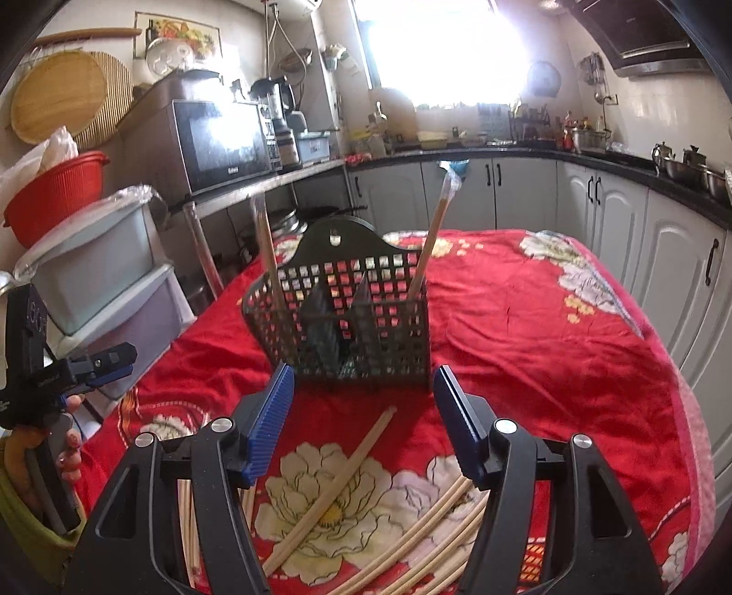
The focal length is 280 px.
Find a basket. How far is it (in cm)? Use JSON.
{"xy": [349, 323], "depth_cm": 23.8}
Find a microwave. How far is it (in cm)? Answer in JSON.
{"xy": [194, 147], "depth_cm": 51.2}
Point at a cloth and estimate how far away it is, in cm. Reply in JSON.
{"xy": [532, 327], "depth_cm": 29.0}
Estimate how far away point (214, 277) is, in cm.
58.0
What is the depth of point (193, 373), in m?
0.348
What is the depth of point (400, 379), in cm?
26.7
